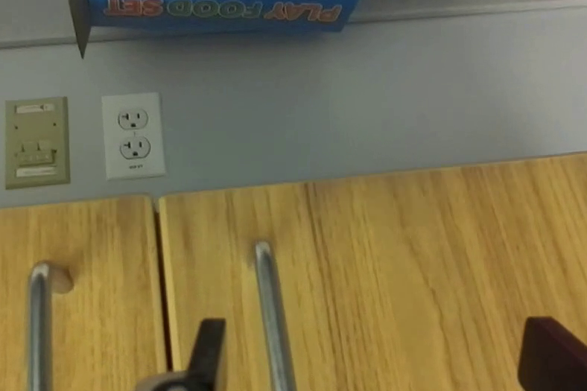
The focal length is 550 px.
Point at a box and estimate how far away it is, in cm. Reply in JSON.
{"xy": [218, 22], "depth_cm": 60.3}
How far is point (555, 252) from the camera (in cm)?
23.3
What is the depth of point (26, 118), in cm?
63.9
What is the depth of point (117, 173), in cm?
62.5
